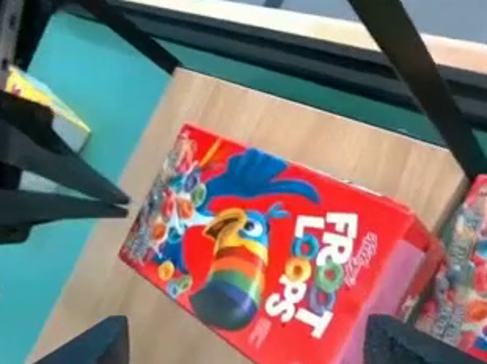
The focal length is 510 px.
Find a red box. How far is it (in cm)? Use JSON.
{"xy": [278, 250], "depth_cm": 19.2}
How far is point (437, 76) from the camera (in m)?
0.143
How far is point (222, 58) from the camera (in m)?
0.354
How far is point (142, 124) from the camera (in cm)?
40.2
